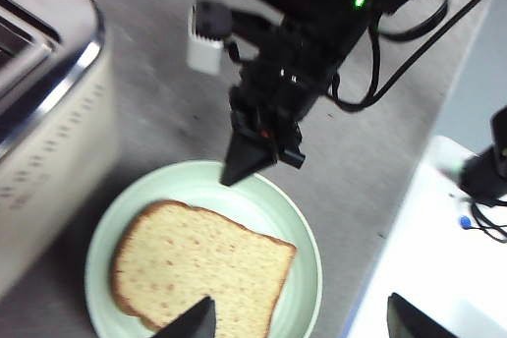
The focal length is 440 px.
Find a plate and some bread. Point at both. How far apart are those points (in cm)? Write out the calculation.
Plate: pixel (253, 201), depth ≈ 48.0 cm
Bread: pixel (182, 253), depth ≈ 41.9 cm
Offset in the image plane ≈ 7.8 cm
Depth offset = 48.0 - 41.9 = 6.1 cm
Total distance = √(offset in the image plane² + depth offset²) = √(7.8² + 6.1²) = 9.9 cm
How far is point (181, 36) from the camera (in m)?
0.540
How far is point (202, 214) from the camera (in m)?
0.437
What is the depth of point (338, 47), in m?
0.315
